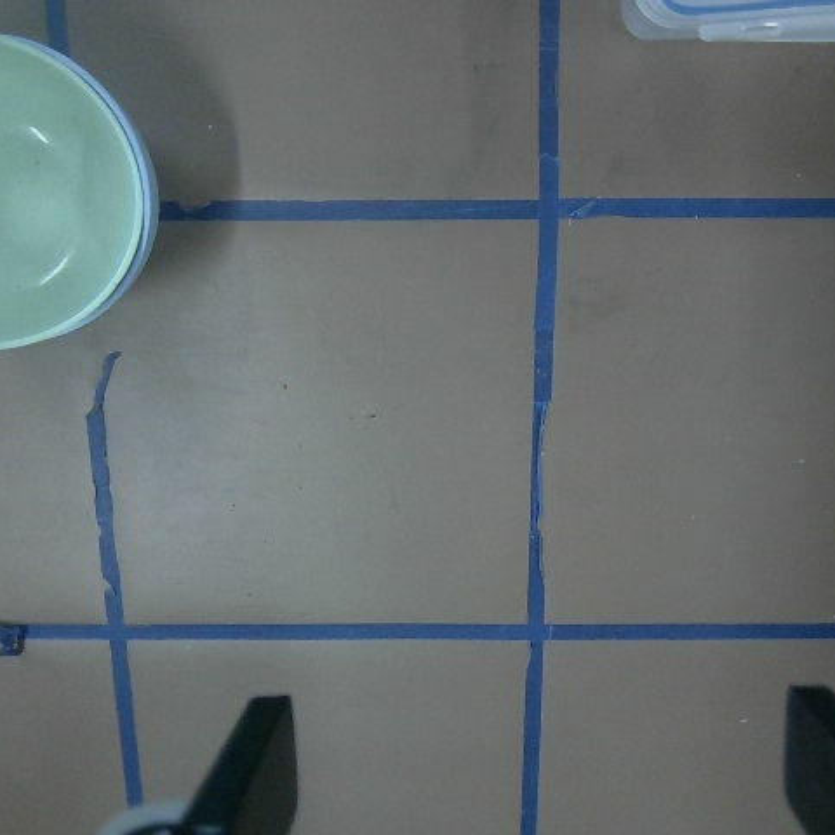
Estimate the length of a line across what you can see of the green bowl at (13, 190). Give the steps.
Actual size ≈ 13.0 cm
Edges: (37, 44), (37, 341)
Size in pixels = 341 - 44 = 297 px
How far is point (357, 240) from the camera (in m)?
0.425
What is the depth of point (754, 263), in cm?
42.6
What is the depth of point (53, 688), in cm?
48.4
